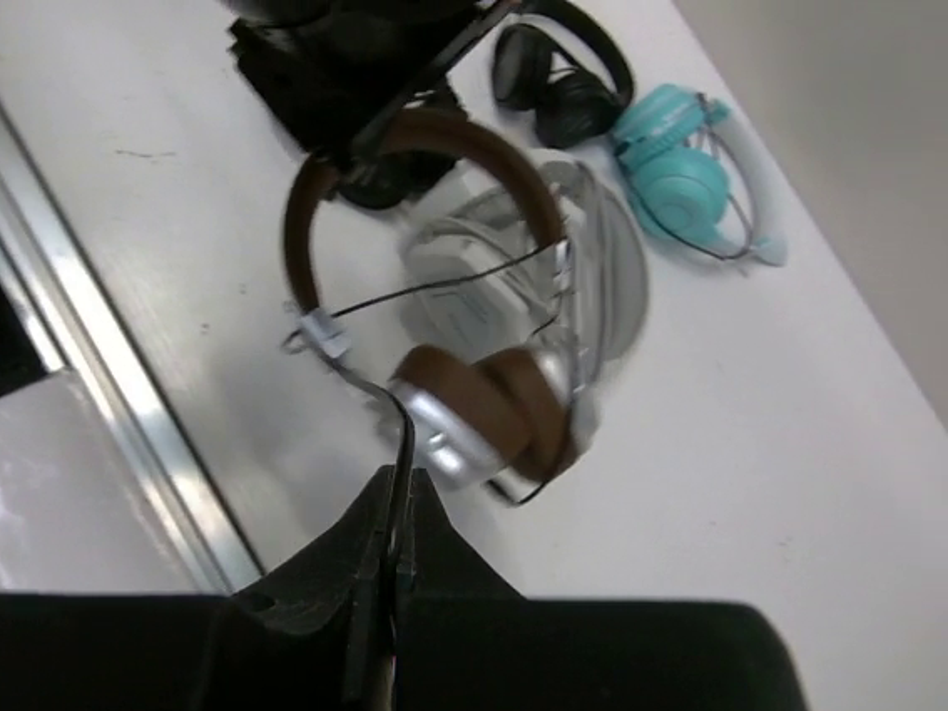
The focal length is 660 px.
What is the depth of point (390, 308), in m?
0.519
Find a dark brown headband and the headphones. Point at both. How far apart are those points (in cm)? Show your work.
Dark brown headband: pixel (418, 129), depth ≈ 29.0 cm
Headphones: pixel (682, 199), depth ≈ 58.2 cm
Offset across the image ≈ 23.8 cm
Depth offset = 58.2 − 29.0 = 29.2 cm
Distance = √(offset across the image² + depth offset²) = √(23.8² + 29.2²) = 37.7 cm
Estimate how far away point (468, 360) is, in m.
0.508
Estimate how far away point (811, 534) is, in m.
0.612
